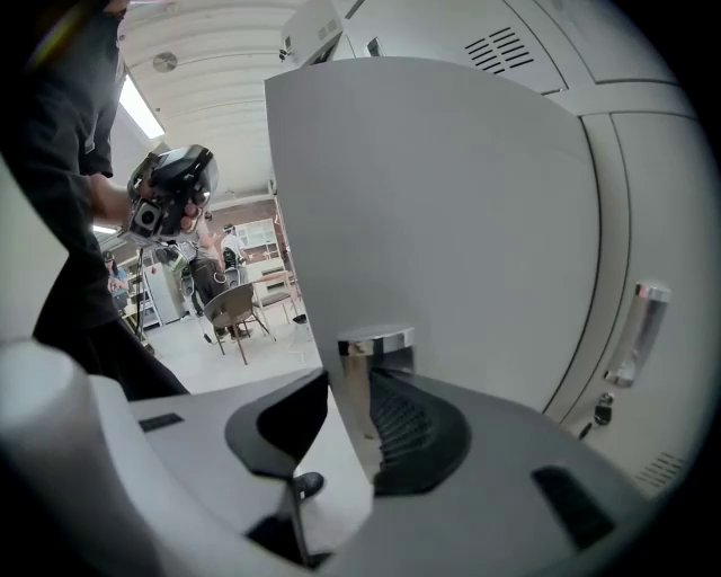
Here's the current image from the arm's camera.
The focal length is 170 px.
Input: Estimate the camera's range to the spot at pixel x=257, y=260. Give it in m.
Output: 4.01 m
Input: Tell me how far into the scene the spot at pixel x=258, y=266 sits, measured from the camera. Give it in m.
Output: 4.01 m
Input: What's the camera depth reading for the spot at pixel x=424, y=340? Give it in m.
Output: 0.10 m
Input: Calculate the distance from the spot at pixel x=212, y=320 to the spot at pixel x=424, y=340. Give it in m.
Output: 1.86 m
